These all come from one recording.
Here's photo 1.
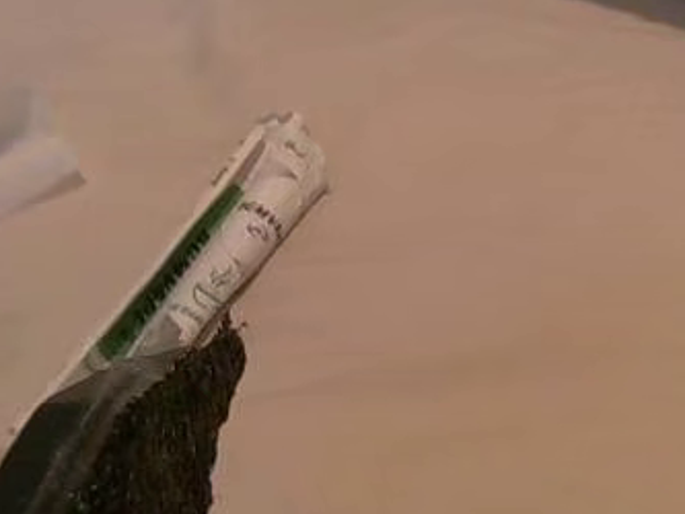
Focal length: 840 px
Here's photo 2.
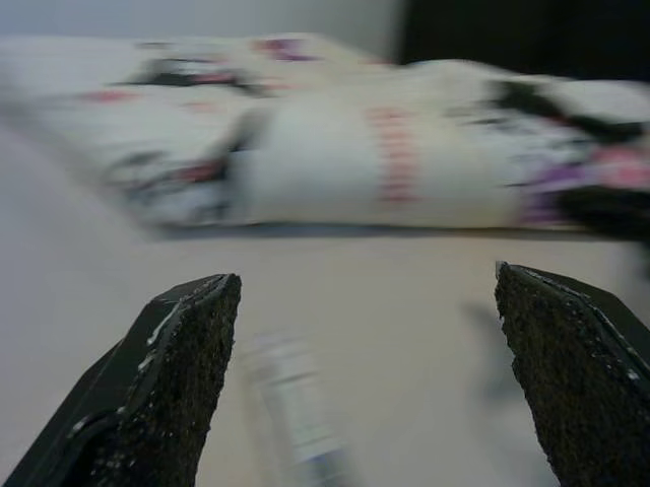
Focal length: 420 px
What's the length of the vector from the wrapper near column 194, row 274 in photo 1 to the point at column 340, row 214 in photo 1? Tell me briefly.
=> Approximately 2.1 in.
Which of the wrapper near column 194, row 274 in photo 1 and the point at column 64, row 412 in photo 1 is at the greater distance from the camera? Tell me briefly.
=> The wrapper near column 194, row 274 in photo 1 is farther.
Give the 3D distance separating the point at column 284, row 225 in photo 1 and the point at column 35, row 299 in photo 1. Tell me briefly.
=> Somewhere around 3.2 in.
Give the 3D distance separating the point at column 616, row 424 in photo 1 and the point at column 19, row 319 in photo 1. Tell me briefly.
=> Looks like 7.2 in.
